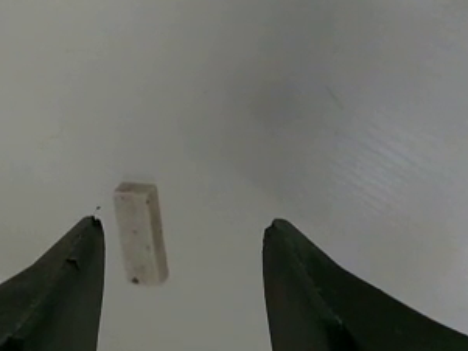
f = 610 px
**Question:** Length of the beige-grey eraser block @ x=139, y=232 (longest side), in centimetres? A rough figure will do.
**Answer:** 6

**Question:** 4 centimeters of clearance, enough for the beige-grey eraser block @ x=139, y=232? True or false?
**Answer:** true

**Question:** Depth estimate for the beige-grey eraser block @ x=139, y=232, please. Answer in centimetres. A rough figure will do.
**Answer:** 31

